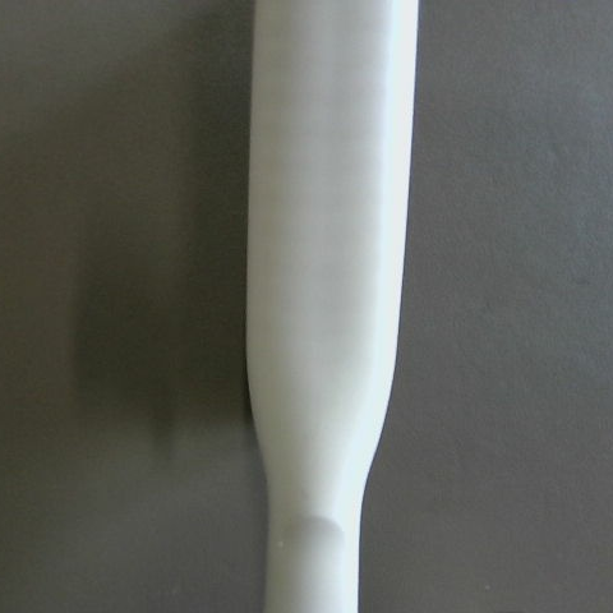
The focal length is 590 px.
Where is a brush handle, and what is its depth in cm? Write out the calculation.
Pixel: (333, 60)
Endpoints: (248, 302), (398, 309)
Size in pixels = √((398 − 248)² + (309 − 302)²) = 150 px
Actual size ≈ 3.8 cm
Distance from the camera = focal length × actual size ÷ size in pixels = 590 × 3.8 ÷ 150 = 14.9 cm
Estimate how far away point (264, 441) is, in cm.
14.5
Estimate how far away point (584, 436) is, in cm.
20.1
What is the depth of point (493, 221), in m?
0.20
